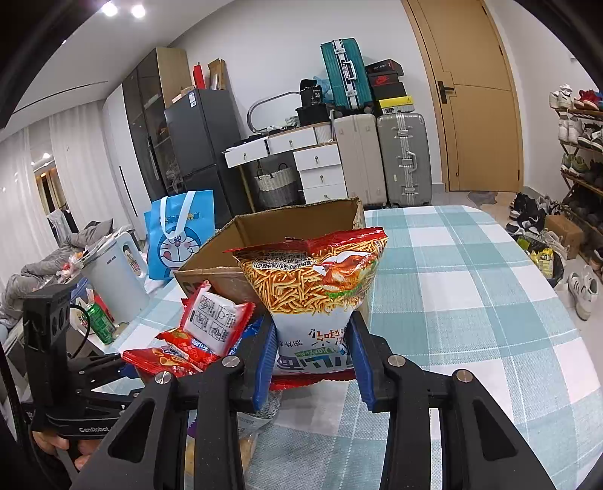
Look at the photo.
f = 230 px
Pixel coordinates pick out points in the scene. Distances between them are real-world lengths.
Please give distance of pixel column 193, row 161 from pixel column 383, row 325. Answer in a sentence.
The direct distance between pixel column 193, row 161 and pixel column 383, row 325 works out to 2.506 m.
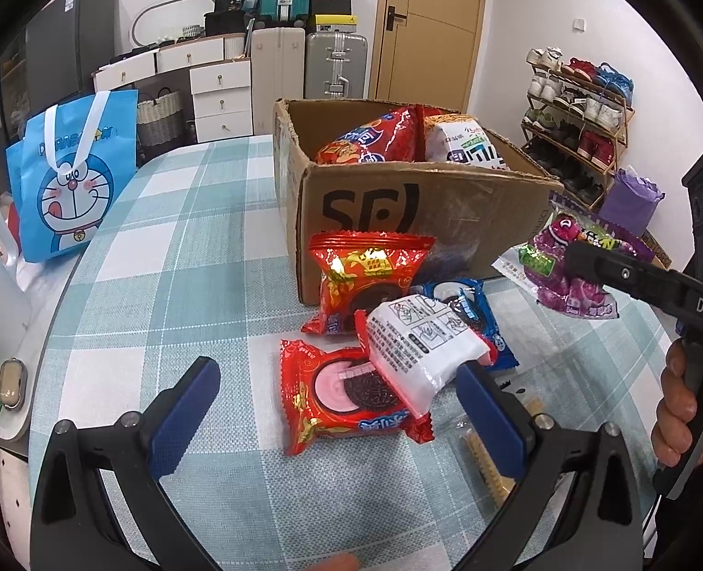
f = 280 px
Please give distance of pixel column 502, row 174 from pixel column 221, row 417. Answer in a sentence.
The direct distance between pixel column 502, row 174 and pixel column 221, row 417 works out to 0.261 m.
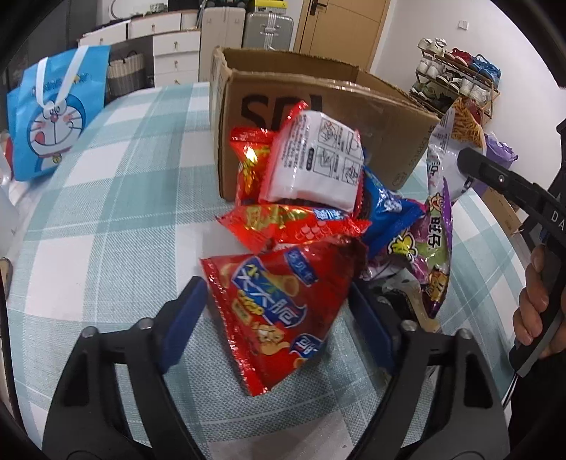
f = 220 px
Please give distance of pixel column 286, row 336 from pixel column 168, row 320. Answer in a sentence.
The direct distance between pixel column 286, row 336 and pixel column 168, row 320 works out to 0.059 m.
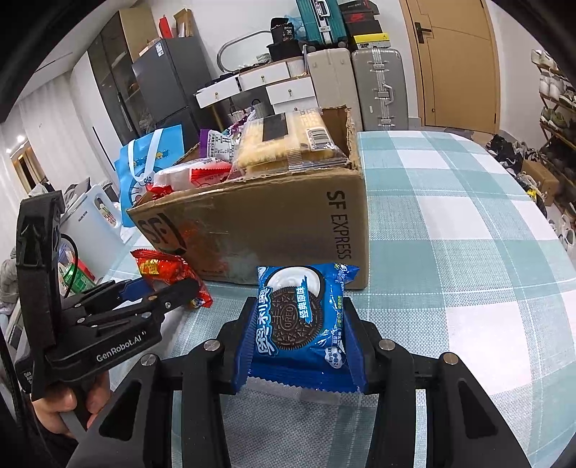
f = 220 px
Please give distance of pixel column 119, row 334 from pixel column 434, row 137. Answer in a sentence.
The direct distance between pixel column 119, row 334 and pixel column 434, row 137 works out to 0.579 m.
